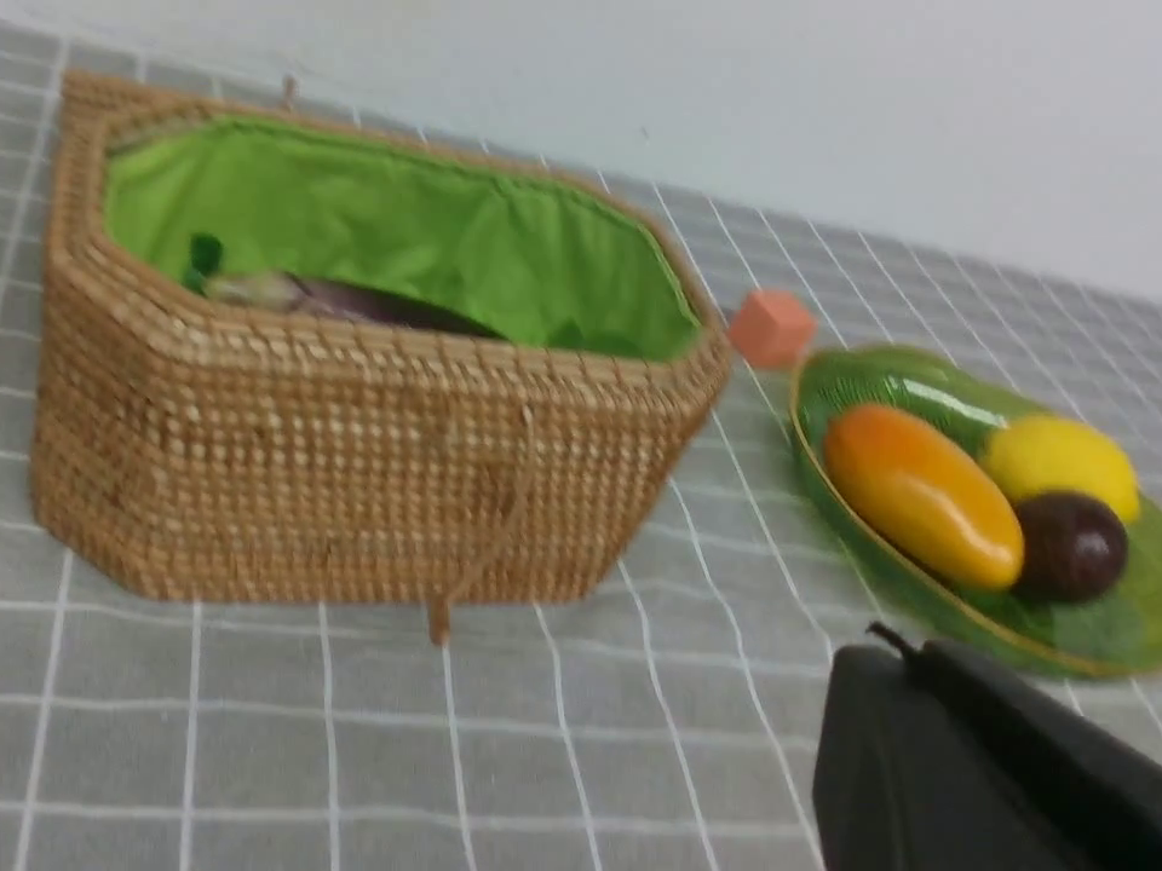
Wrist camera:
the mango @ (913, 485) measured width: 6.2 centimetres.
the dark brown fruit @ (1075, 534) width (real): 5.1 centimetres.
